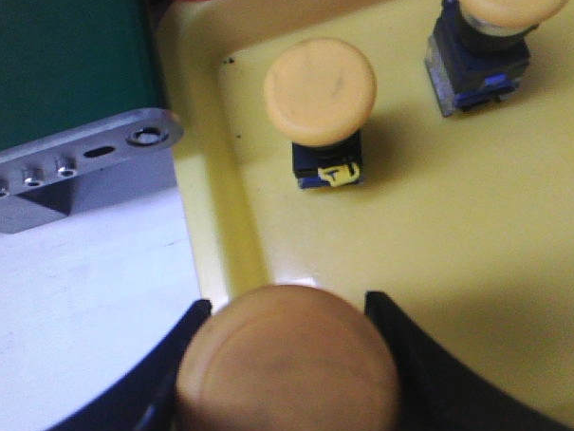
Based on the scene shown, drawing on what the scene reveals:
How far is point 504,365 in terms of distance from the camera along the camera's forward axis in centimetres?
19.9

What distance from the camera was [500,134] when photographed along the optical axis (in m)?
0.219

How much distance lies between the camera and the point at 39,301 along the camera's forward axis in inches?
9.24

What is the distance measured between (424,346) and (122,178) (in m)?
0.195

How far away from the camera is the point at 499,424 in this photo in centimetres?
6.3

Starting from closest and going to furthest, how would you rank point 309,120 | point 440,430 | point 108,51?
point 440,430
point 309,120
point 108,51

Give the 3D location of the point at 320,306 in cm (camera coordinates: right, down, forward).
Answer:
(0.6, 1.6, 8.3)

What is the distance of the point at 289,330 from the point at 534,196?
0.571 feet

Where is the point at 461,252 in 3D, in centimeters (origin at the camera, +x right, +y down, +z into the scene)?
(7.8, 1.7, 21.0)

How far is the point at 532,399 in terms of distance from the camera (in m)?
0.195

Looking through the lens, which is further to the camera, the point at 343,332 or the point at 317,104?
the point at 317,104

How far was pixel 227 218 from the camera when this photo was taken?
208 mm

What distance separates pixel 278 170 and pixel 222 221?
1.68 inches

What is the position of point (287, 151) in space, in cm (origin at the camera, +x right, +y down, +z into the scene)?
(0.0, -3.2, 23.1)

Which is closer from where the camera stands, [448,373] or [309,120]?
[448,373]

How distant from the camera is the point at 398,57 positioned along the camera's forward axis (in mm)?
233

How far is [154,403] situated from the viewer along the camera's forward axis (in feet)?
0.236

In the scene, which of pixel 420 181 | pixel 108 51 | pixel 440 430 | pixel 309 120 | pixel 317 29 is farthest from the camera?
pixel 317 29

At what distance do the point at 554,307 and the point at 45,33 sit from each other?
0.236 m

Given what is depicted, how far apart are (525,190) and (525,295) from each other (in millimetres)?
47

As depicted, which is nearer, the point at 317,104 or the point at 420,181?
the point at 317,104

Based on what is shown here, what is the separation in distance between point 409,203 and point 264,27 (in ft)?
0.378

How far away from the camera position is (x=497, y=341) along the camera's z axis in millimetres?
201
